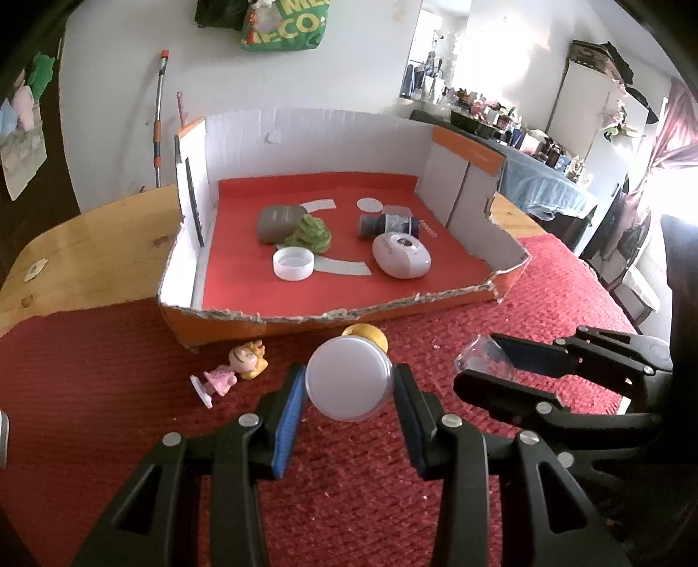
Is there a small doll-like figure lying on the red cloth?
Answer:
Yes, there is.
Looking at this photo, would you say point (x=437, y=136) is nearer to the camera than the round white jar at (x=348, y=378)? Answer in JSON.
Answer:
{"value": false}
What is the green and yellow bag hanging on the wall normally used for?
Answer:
It is used for carrying things such as shopping.
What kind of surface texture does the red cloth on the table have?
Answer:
Bumpy, woven texture
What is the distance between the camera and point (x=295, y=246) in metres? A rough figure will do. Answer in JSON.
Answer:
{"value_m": 0.22}
